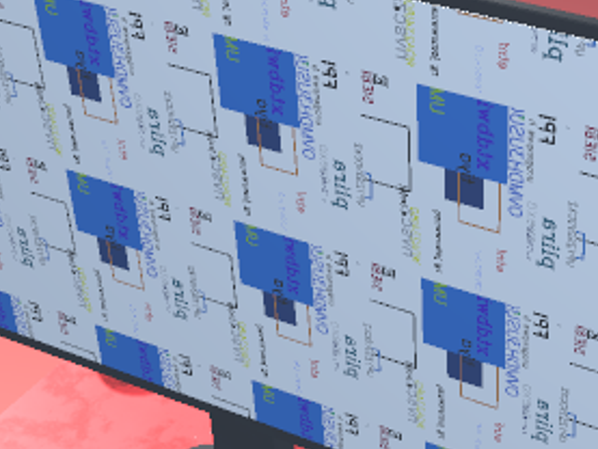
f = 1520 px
**dist pixel (391, 85) to the monitor at (268, 225), in centimetres?**
15.6 centimeters

**Is the monitor at (268, 225) out past 60 centimeters from the camera? Answer yes or no.**
Yes

**Looking at this photo, is pixel (121, 214) farther from the camera than pixel (575, 301)? Answer yes or no.**
Yes

**What's nearer the camera in this picture, pixel (182, 134) or pixel (573, 219)?**
Pixel (573, 219)

**please estimate depth for pixel (137, 171)
In centimetres, please.**
100.0 centimeters

**Give the depth of pixel (391, 85) relative to the camera. In centimetres, please.**
84.5 centimeters

